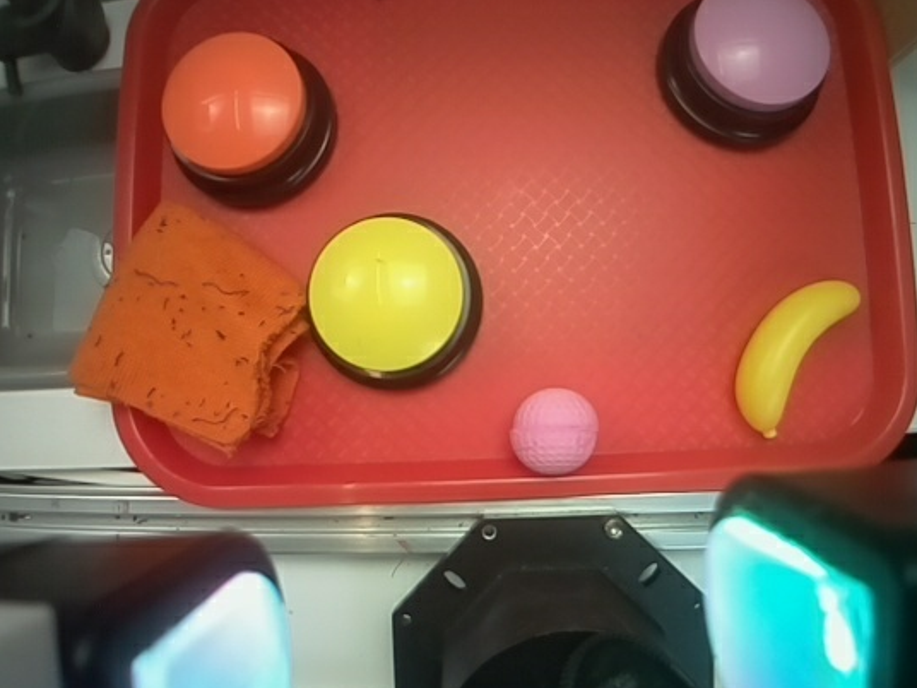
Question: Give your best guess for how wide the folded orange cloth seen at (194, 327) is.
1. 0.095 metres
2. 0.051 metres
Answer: 1. 0.095 metres

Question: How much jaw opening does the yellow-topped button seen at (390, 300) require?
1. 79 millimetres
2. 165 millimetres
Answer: 1. 79 millimetres

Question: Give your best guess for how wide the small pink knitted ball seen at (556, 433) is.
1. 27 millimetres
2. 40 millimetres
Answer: 2. 40 millimetres

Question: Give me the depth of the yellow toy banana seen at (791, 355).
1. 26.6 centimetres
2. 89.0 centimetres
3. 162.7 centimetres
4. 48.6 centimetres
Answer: 1. 26.6 centimetres

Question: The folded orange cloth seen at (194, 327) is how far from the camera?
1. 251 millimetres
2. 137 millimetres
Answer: 1. 251 millimetres

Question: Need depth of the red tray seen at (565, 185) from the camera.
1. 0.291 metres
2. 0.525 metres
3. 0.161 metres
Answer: 1. 0.291 metres

